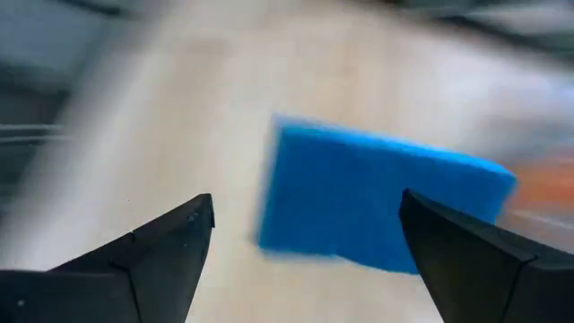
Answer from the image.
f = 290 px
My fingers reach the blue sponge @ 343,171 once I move 15mm to the right, 7mm up and 23mm forward.
